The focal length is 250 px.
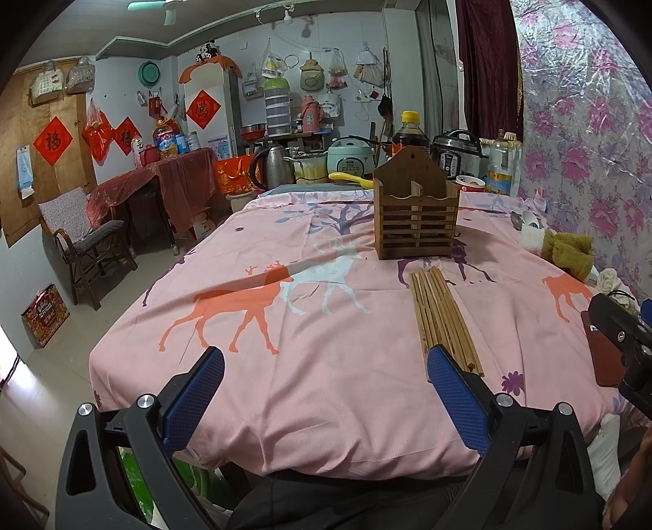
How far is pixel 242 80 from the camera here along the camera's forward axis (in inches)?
77.94

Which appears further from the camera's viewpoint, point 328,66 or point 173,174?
point 328,66

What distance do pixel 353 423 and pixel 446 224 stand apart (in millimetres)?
357

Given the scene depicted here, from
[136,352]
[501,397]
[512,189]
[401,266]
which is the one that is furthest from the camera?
[512,189]

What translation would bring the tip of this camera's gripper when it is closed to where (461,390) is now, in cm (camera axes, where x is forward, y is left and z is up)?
(-5.4, -5.0, -0.7)

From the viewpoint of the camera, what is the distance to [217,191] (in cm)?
206.8

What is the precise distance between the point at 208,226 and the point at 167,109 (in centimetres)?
177.6

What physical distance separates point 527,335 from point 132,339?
564 millimetres

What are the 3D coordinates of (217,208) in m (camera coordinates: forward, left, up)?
(2.157, 1.044, 0.655)

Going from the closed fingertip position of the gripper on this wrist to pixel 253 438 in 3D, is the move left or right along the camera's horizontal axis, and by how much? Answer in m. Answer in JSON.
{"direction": "left", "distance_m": 0.067}

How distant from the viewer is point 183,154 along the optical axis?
157.2cm

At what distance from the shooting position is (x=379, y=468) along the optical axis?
0.163m

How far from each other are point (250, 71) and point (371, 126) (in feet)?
4.872

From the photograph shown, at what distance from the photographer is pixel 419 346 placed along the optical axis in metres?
0.270

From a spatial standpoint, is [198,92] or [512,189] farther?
[198,92]

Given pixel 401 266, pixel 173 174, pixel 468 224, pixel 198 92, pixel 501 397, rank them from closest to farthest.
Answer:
pixel 501 397 < pixel 401 266 < pixel 468 224 < pixel 173 174 < pixel 198 92

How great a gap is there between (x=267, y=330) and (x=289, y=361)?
6.2 centimetres

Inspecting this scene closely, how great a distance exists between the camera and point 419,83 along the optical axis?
1.745 metres

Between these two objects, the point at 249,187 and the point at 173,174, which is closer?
the point at 173,174

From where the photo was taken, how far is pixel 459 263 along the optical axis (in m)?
0.407

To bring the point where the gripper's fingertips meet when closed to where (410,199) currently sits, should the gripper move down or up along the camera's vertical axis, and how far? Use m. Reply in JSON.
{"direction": "up", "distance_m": 0.162}

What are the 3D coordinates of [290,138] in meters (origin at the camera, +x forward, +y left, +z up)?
(2.031, 0.336, 1.279)

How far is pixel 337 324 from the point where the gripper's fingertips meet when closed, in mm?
183

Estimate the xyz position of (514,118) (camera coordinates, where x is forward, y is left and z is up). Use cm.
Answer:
(56.8, -66.8, 57.0)

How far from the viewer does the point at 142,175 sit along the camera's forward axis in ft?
4.117

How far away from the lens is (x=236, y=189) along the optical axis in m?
2.025

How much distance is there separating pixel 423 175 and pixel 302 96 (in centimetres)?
239.4
